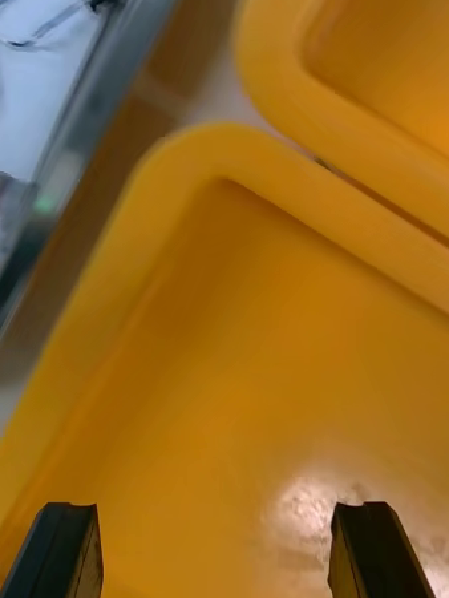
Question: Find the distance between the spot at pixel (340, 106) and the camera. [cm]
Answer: 12.9cm.

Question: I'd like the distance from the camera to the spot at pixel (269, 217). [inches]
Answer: 8.1in.

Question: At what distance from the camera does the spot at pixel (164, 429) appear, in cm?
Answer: 25.0cm.

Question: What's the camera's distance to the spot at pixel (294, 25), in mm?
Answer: 122mm.

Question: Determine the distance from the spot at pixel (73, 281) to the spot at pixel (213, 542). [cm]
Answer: 15.0cm.

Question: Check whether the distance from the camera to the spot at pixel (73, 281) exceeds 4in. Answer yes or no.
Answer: Yes.

